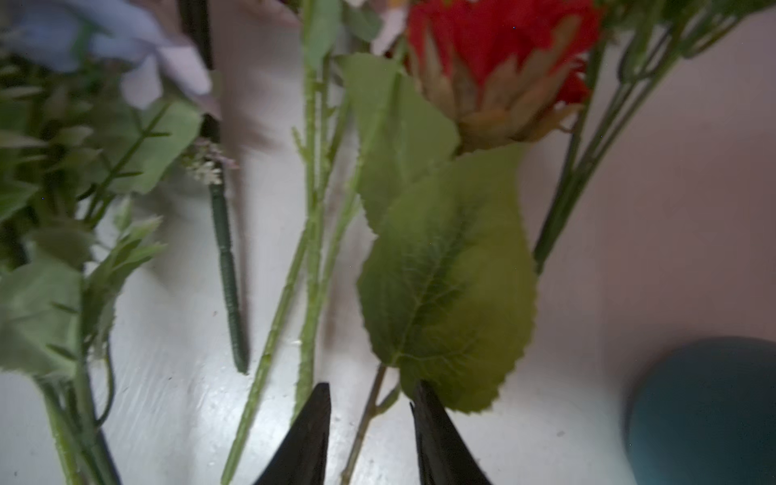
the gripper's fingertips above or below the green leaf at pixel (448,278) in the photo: below
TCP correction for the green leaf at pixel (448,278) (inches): 1.1 right; 1.4 up
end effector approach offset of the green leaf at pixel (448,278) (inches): 0.6
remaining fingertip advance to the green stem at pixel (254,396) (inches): 1.2
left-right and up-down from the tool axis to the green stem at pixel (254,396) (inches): 2.3 left; 1.6 down
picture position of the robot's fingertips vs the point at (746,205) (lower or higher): lower
